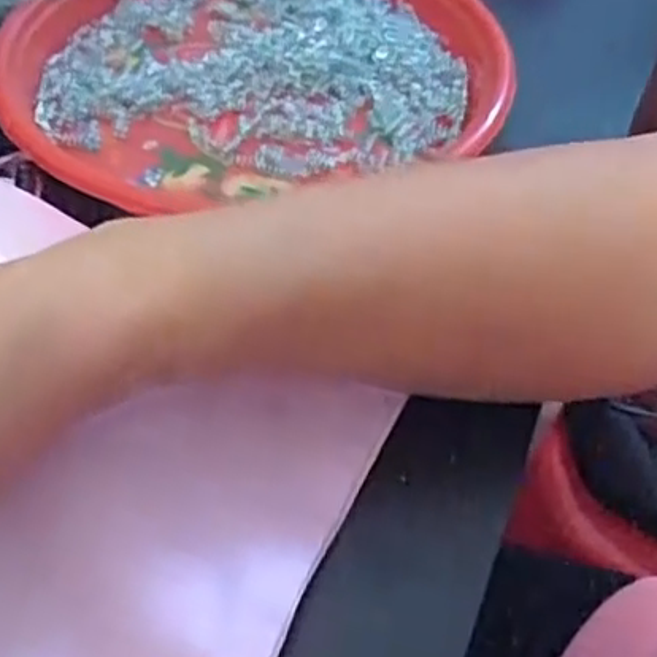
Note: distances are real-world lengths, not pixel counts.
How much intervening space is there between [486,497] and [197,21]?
30.6 cm

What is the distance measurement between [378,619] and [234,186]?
0.192 m

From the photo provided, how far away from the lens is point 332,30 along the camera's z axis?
45.0cm

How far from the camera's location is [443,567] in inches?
11.51

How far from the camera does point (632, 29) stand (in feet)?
3.015

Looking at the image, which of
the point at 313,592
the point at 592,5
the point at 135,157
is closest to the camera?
the point at 313,592

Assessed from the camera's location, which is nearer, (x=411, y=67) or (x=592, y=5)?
(x=411, y=67)

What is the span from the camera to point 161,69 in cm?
43.4

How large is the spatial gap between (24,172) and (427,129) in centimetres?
18.1

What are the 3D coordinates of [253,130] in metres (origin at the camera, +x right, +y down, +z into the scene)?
(-0.035, -0.091, 0.413)

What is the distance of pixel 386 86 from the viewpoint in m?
0.435

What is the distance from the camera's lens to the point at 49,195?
380 mm

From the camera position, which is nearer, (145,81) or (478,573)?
(478,573)

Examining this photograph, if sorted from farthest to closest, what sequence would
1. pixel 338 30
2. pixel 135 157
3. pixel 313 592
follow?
pixel 338 30, pixel 135 157, pixel 313 592

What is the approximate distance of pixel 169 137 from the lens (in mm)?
413

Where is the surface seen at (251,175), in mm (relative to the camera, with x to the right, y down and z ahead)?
(-34, -67, 395)

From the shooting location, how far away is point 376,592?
0.943 feet

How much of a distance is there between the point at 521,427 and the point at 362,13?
25.1cm

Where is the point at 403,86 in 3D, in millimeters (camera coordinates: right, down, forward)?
(36, -117, 436)

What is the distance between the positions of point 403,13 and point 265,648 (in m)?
0.330

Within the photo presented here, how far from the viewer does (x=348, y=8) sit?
46.6 cm

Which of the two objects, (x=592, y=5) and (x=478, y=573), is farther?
(x=592, y=5)

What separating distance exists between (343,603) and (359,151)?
7.92 inches
